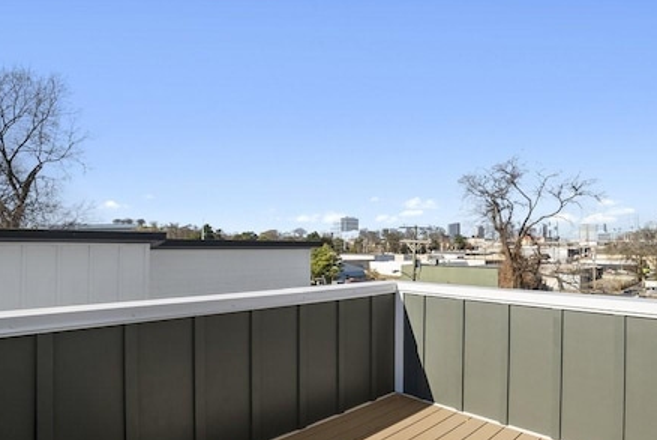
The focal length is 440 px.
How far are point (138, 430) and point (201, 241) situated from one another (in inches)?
156

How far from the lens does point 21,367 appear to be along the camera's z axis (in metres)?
1.86

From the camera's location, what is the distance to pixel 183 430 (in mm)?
2347

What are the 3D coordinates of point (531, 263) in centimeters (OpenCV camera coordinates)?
(988, 215, 2045)

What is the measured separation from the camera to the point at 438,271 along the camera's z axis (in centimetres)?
1732

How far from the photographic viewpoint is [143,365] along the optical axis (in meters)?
2.21

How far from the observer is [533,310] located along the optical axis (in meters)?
2.75

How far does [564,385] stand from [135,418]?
2.50 meters

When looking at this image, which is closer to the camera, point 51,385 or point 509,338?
point 51,385

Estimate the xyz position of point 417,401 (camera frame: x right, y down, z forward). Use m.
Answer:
(0.72, 1.47, 3.36)

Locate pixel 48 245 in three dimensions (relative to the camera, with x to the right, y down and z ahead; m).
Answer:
(-2.27, 0.23, 3.67)

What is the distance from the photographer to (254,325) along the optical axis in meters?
2.67

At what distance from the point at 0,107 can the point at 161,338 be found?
17329mm

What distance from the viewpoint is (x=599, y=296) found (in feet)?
8.12

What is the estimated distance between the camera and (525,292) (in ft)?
9.49

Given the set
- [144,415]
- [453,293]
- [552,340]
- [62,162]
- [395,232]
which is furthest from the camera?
[395,232]

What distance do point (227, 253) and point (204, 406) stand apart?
396 centimetres

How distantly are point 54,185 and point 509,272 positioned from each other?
1893 cm

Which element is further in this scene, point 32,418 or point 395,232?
point 395,232

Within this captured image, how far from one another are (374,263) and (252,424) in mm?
26607

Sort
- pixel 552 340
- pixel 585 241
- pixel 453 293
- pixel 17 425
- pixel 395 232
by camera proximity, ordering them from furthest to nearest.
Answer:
pixel 395 232 > pixel 585 241 > pixel 453 293 > pixel 552 340 > pixel 17 425

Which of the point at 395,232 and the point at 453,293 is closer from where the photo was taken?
the point at 453,293

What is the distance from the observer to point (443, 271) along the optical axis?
17.2 meters
